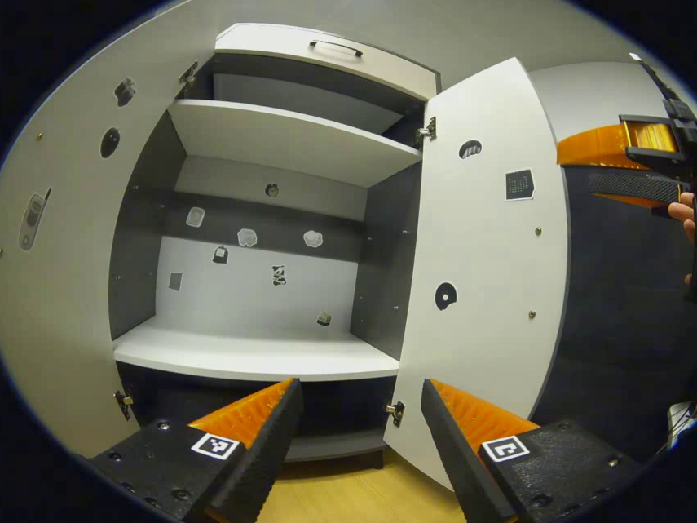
> what is the distance from camera to the spot at pixel (199,307) minus the distance to the spot at pixel (410,252)
I need it in millimeters. Leave out the unit.
74
> what is the distance from camera to the spot at pixel (251,308) minus the distance to the spot at pixel (483,322)
I need it in millimeters. Leave out the unit.
294
> what is the distance from camera to the spot at pixel (191,166) minus the distance to the spot at pixel (180,330)
I need it in millimeters. Leave out the unit.
83
> Quick one: depth of the spot at pixel (535,384)? I need it in millimeters. Leave out the unit.
174
> What's the straight distance from the spot at pixel (483,322) over to the spot at pixel (535,384)? I need it in millimeters. Leave out the unit.
103
